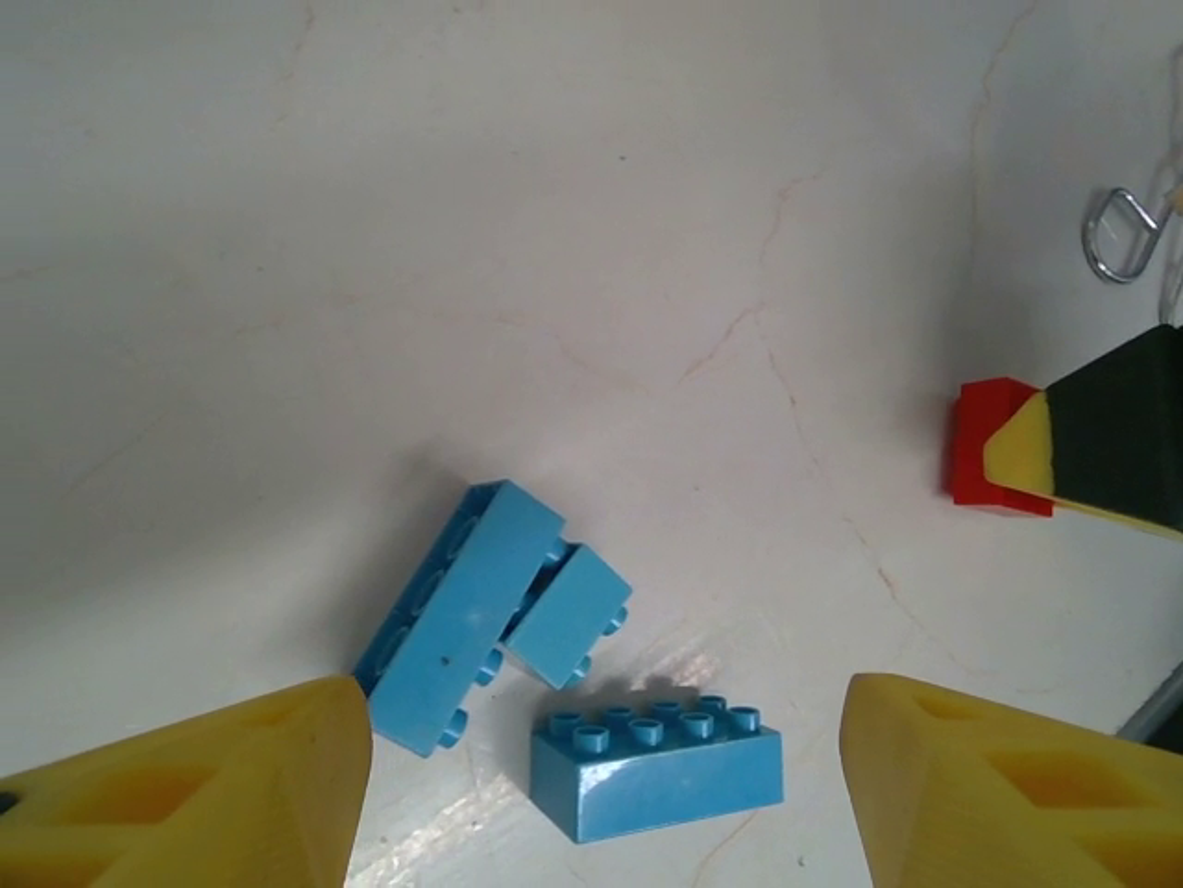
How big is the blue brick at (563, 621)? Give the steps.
Real span: about 3.1 cm
Opposite edges: (531, 666), (605, 565)
Span in pixels = sqrt((605 - 531)^2 + (666 - 565)^2) = 125 px
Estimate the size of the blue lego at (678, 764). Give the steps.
Real span: about 6.9 cm
Opposite edges: (532, 782), (781, 753)
Span in pixels = sqrt((781 - 532)^2 + (782 - 753)^2) = 251 px
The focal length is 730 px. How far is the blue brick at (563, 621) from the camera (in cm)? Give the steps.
Distance from the camera = focal length * real span / span in pixels = 730 * 3.1 / 125 = 18.1 cm
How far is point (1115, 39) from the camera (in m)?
0.37
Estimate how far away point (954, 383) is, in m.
0.29
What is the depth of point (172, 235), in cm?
17.9
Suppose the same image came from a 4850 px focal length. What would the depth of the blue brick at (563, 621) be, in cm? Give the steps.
Distance from the camera = focal length * real span / span in pixels = 4850 * 3.1 / 125 = 120.3 cm
